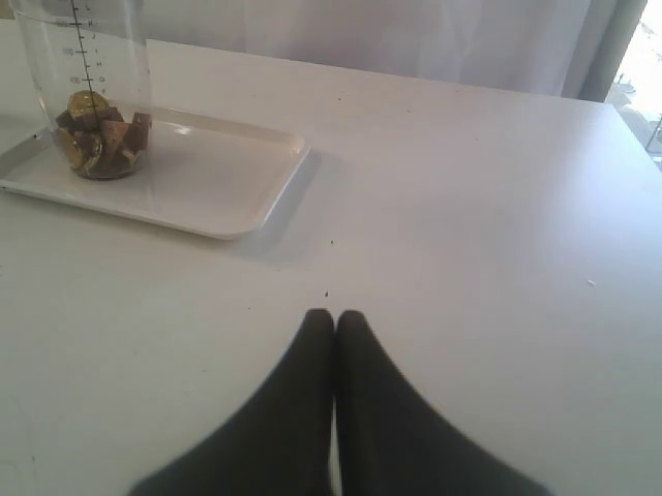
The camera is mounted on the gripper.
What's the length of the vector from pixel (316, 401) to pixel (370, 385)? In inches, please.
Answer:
About 0.4 inches
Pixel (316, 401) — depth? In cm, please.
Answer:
About 7.9 centimeters
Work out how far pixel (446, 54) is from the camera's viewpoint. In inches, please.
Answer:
About 27.4 inches
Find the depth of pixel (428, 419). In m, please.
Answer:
About 0.075 meters
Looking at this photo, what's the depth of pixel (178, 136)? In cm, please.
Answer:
About 50.2 centimeters
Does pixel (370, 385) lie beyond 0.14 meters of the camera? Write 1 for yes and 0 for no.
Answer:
0
